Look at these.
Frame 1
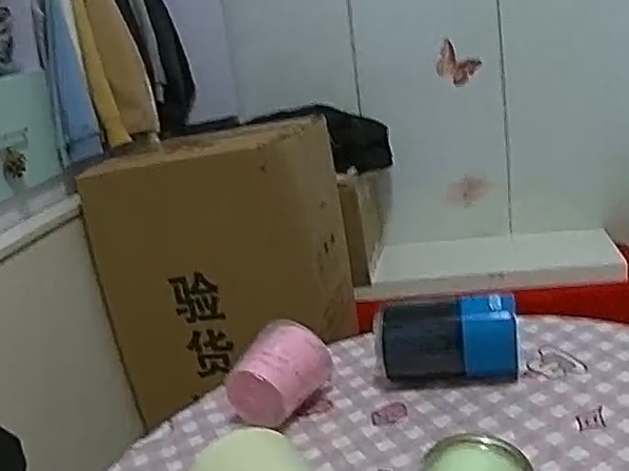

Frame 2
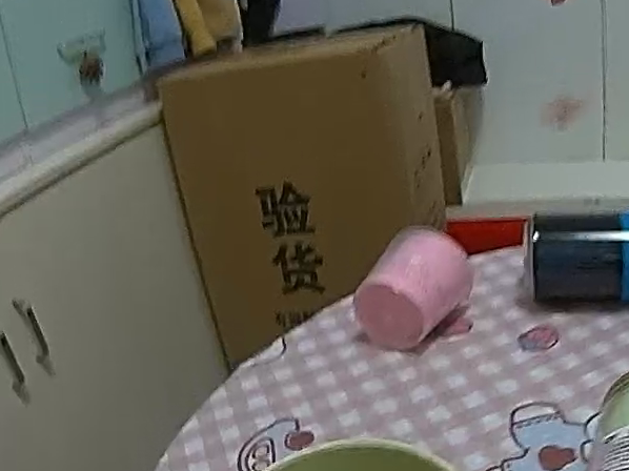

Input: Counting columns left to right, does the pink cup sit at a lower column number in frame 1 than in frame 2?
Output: yes
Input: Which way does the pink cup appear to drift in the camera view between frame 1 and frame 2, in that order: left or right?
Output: right
